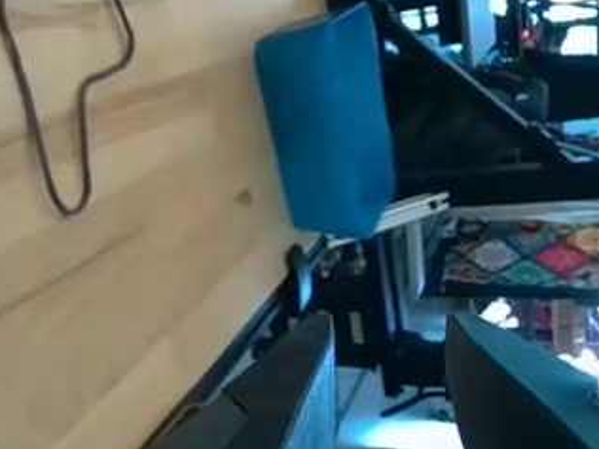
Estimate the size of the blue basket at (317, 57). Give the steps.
Actual size ≈ 17.7 cm
Edges: (309, 21), (353, 236)
Size in the image = √((353 − 309)² + (236 − 21)²) = 219 px
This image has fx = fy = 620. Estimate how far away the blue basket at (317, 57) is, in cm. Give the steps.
Distance = focal length × actual size / size in the image = 620 × 17.7 / 219 = 50.1 cm
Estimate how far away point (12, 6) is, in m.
0.265
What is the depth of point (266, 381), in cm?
7.6
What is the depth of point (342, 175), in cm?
50.2
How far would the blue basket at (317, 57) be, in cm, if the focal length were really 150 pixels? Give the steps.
Distance = focal length × actual size / size in the image = 150 × 17.7 / 219 = 12.1 cm
